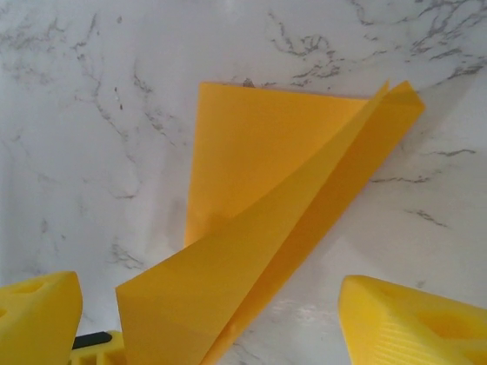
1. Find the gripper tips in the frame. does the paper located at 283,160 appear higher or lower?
higher
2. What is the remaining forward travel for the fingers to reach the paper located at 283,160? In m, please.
around 0.048 meters
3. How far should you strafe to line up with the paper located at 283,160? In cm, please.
right 2.7 centimeters
